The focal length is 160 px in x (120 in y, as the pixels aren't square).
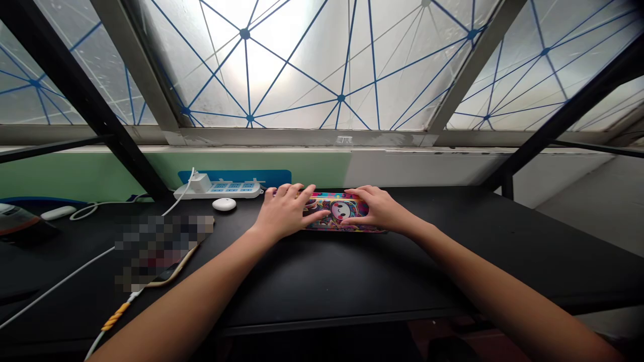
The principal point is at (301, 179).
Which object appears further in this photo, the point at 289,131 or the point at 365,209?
the point at 289,131

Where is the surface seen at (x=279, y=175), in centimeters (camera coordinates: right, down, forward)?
(-7.2, -1.9, 52.3)

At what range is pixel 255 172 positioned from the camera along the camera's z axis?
1.681 feet

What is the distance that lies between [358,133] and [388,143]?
4.75 inches

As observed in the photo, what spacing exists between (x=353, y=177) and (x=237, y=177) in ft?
1.293

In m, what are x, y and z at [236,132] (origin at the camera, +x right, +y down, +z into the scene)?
(-0.199, -0.192, 0.488)

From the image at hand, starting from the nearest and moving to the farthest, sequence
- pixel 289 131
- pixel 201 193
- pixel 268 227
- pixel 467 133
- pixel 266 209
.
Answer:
pixel 268 227 → pixel 266 209 → pixel 201 193 → pixel 289 131 → pixel 467 133

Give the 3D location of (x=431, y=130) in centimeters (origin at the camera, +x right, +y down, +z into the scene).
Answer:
(43.9, -21.8, 53.4)

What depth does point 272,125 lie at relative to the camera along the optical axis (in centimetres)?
48.3

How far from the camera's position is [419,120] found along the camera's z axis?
0.514m

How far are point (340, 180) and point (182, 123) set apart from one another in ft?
1.769

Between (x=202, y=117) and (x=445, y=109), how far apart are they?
732 mm

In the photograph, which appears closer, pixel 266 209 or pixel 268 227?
pixel 268 227

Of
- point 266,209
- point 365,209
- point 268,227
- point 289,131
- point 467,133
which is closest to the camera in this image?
point 268,227

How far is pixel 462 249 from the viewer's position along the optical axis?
244 millimetres

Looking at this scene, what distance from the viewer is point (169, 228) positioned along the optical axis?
436 mm

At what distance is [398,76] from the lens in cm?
42.6

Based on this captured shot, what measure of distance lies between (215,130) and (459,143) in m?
0.877

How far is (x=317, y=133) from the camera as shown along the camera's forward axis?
0.509m

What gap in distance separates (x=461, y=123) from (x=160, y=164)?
3.366 ft

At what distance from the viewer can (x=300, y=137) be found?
0.509m

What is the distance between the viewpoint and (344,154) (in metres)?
0.486
